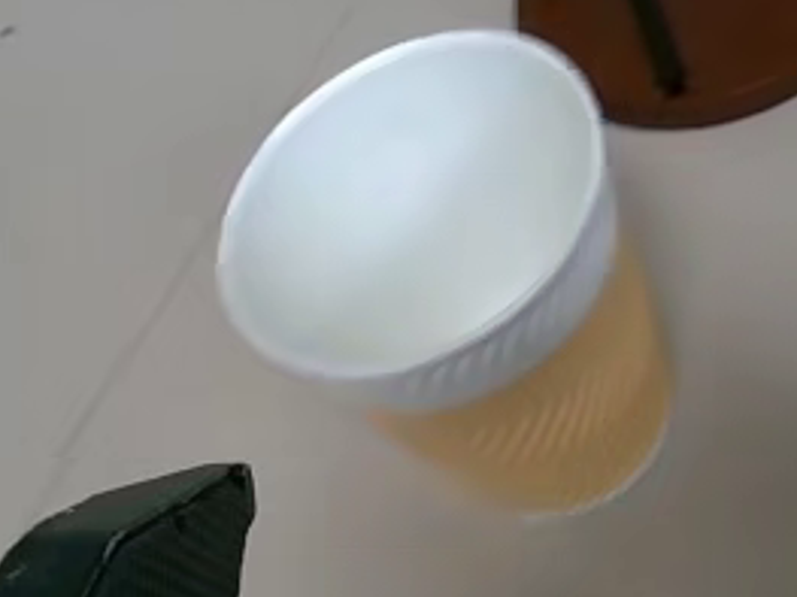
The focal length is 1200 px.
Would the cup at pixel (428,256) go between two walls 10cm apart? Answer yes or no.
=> Yes
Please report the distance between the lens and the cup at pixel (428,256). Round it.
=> 9in or so.
